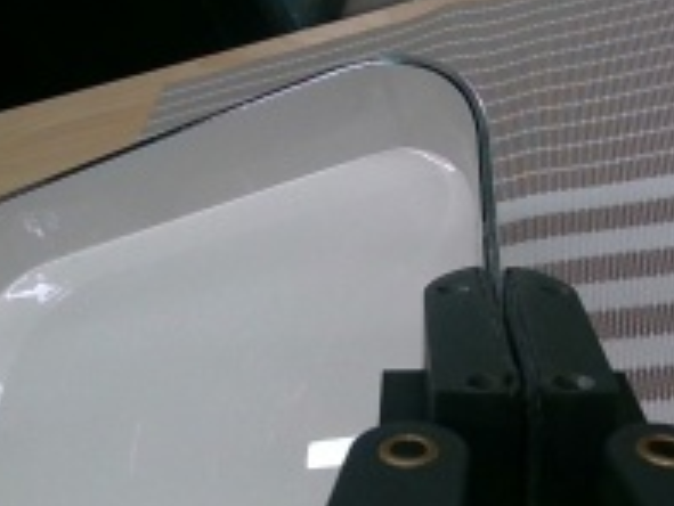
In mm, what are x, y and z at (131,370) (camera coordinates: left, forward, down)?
(48, 182, 28)

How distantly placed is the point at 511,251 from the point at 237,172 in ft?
0.379

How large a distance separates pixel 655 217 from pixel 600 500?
199 mm

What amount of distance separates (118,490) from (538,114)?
22.2 cm

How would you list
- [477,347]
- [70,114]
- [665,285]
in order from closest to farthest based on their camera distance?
[477,347]
[665,285]
[70,114]

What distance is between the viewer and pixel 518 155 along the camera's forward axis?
0.971 feet

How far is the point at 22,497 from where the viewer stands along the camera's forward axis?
174 millimetres

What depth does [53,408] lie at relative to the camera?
184 millimetres

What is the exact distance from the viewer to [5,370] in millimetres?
197

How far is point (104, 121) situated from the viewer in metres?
0.469

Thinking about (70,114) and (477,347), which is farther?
(70,114)

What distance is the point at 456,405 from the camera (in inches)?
2.93

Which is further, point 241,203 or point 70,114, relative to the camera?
point 70,114

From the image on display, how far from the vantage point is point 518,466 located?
7.6 centimetres

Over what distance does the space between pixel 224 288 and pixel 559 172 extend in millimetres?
153

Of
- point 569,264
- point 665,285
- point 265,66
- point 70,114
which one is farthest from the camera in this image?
point 70,114

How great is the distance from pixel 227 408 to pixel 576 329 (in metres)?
0.100

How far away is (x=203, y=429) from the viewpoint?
0.166 metres

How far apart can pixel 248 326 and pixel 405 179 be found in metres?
0.050

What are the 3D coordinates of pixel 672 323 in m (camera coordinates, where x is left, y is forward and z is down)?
(-0.103, 0.217, 0.021)

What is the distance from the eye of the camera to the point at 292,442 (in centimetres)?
15.1

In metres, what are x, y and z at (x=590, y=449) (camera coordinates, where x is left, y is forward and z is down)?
(-0.026, 0.072, 0.020)

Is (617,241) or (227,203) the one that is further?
(617,241)
